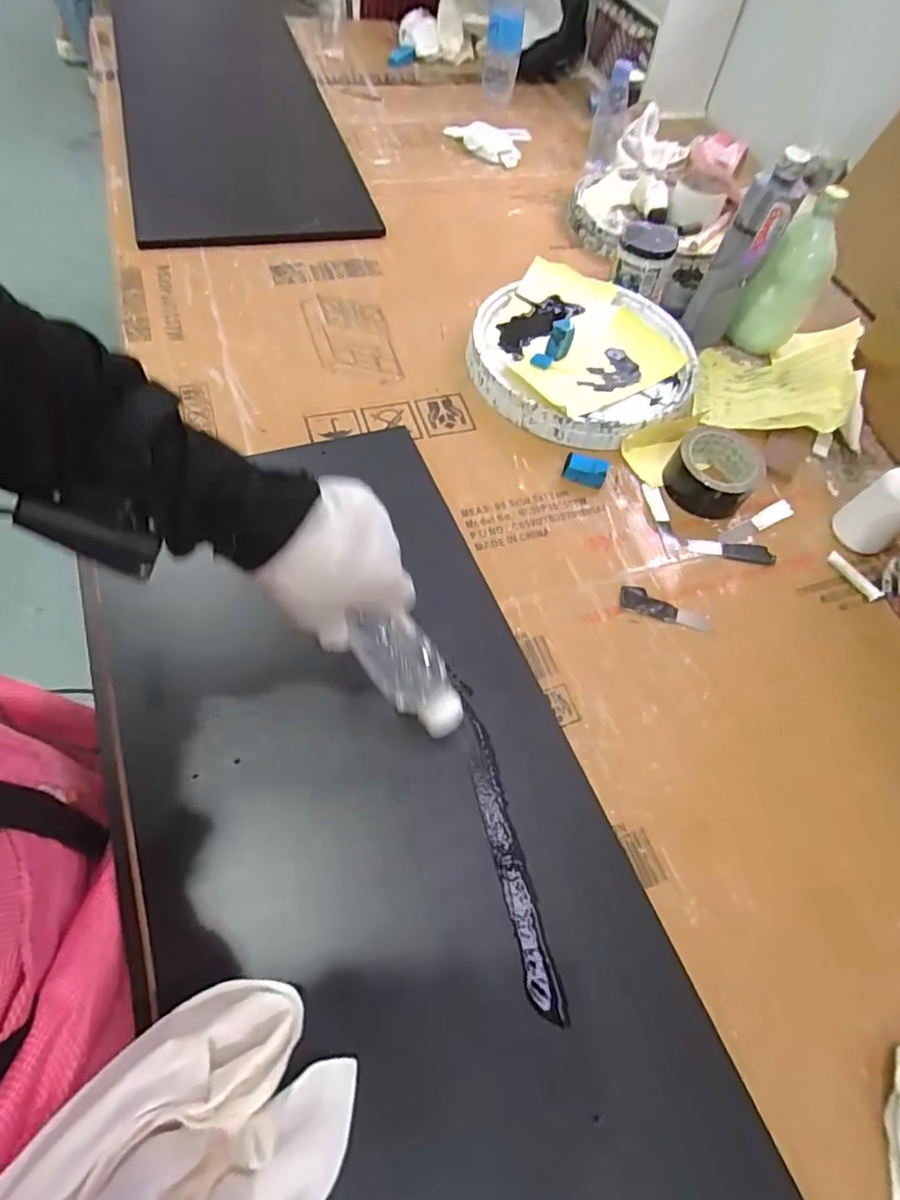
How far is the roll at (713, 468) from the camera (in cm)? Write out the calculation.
Edges: (738, 432), (688, 513)
Physical size across the view ~ 11.1 cm
Size in the image = sqrt((738 - 688)**2 + (513 - 432)**2) = 95 px
Focal length ~ 580 px
Distance = focal length * physical size / size in the image = 580 * 11.1 / 95 = 67.8 cm
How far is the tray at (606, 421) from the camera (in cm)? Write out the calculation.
Edges: (465, 363), (698, 363)
Physical size across the view ~ 30.6 cm
Size in the image = 698 - 465 = 233 px
Distance = focal length * physical size / size in the image = 580 * 30.6 / 233 = 76.2 cm
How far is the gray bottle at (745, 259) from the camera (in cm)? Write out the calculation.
Edges: (800, 147), (693, 345)
Physical size across the view ~ 28.4 cm
Size in the image = sqrt((800 - 693)**2 + (345 - 147)**2) = 225 px
Distance = focal length * physical size / size in the image = 580 * 28.4 / 225 = 73.2 cm
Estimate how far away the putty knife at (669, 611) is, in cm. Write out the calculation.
Edges: (619, 594), (710, 626)
Physical size across the view ~ 9.8 cm
Size in the image = sqrt((710 - 619)**2 + (626 - 594)**2) = 96 px
Distance = focal length * physical size / size in the image = 580 * 9.8 / 96 = 59.2 cm
